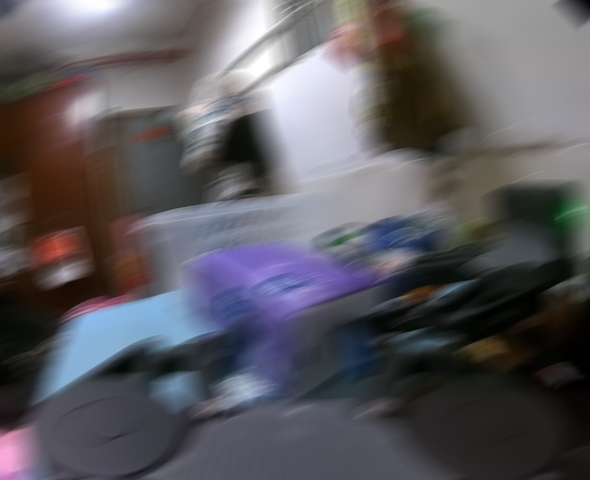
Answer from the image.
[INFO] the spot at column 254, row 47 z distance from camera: 1.19 meters
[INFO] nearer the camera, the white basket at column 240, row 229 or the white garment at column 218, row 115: The white basket
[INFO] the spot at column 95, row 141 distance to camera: 2.12 meters
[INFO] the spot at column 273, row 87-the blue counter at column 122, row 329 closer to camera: The blue counter at column 122, row 329
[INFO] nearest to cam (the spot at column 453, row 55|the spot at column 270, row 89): The spot at column 453, row 55
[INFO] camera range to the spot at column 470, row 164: 0.72 meters
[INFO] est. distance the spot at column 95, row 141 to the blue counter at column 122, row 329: 2.94 meters
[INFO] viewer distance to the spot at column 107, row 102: 2.13 meters
